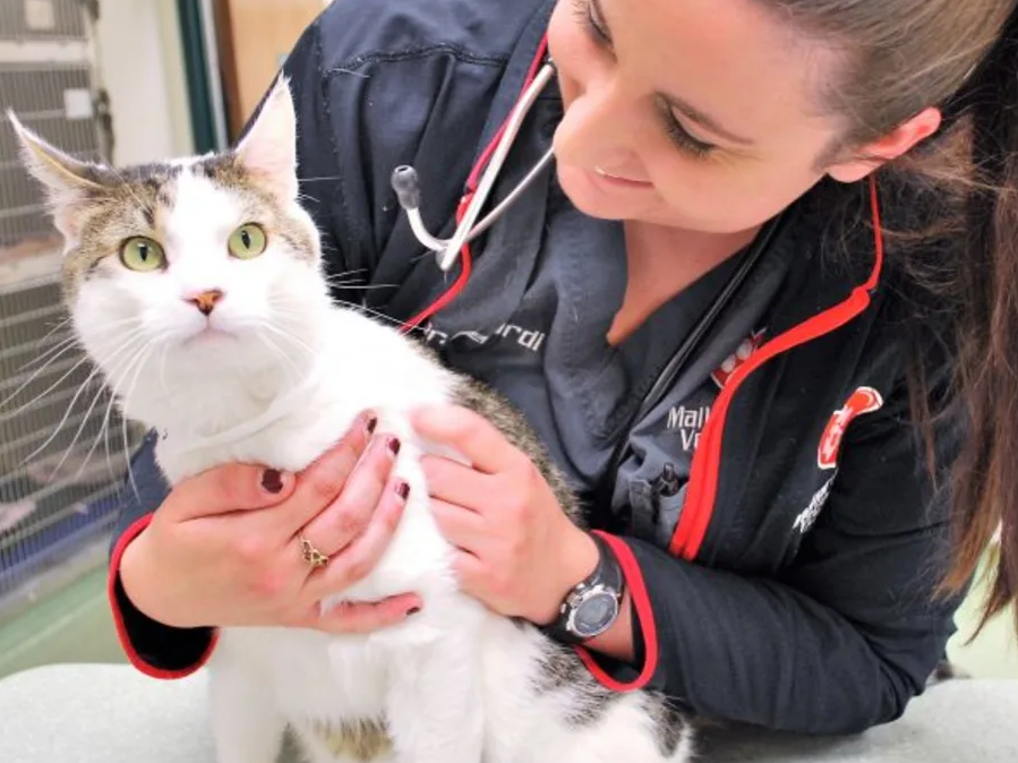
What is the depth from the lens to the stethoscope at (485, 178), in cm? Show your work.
Edges: (392, 187), (555, 70)
Real size parallel to the image plane ≈ 16.6 cm
Apparent size = √((555 − 392)² + (187 − 70)²) = 201 px
Focal length ≈ 1180 px
Distance from the camera = focal length × real size ÷ apparent size = 1180 × 16.6 ÷ 201 = 97.5 cm
